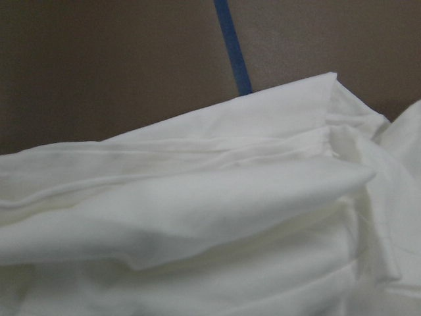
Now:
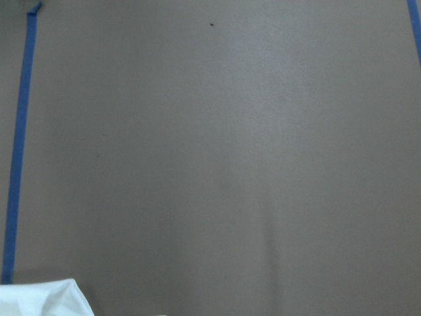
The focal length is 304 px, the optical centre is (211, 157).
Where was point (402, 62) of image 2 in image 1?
out of view
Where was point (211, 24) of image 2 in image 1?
out of view
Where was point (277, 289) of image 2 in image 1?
out of view
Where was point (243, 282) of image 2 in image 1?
out of view
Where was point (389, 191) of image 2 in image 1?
out of view
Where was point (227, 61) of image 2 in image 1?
out of view
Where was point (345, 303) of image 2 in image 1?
out of view
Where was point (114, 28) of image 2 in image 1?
out of view
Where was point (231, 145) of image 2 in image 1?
out of view
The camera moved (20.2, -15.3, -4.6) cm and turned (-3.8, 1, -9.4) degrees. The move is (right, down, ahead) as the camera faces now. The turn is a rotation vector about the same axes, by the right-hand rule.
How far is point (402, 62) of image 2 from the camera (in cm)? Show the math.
Same point in image 1: out of view, so can't triangulate
Depth ≈ 31.2 cm
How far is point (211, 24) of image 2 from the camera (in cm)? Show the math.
Same point in image 1: out of view, so can't triangulate
Depth ≈ 32.0 cm
